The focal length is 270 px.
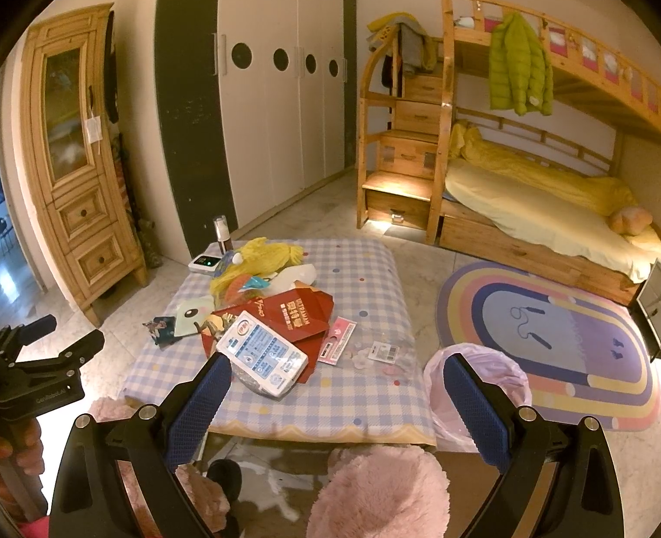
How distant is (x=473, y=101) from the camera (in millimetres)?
1944

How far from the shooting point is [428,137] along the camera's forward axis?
62.93 inches

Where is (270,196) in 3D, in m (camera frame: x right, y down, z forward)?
(-0.409, -0.502, 1.761)

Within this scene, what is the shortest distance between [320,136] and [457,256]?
150.9 centimetres

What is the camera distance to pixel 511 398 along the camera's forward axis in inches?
17.92

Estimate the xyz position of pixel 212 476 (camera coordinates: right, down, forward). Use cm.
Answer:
(-29.4, 49.9, 45.7)

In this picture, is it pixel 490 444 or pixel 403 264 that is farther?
pixel 403 264

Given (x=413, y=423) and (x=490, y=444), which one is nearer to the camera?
(x=490, y=444)

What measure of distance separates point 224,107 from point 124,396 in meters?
1.384

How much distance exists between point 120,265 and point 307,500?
1.276 meters

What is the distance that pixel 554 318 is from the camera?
0.927m

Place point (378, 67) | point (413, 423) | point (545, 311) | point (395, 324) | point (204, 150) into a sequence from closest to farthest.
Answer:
point (413, 423), point (395, 324), point (545, 311), point (204, 150), point (378, 67)

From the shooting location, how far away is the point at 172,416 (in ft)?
0.207

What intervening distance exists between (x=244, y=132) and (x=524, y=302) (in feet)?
5.725

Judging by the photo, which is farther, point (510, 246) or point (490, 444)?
point (510, 246)

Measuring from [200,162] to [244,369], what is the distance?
47.74 inches

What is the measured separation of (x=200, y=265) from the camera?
22.04 inches

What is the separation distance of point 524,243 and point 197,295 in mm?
1479

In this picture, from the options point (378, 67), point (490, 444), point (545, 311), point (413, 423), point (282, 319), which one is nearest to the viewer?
point (490, 444)

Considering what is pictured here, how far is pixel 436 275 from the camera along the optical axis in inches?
48.41

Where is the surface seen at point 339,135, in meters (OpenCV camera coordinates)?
(0.084, -1.300, 2.369)

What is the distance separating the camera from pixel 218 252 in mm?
642

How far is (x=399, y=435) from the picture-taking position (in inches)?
10.69
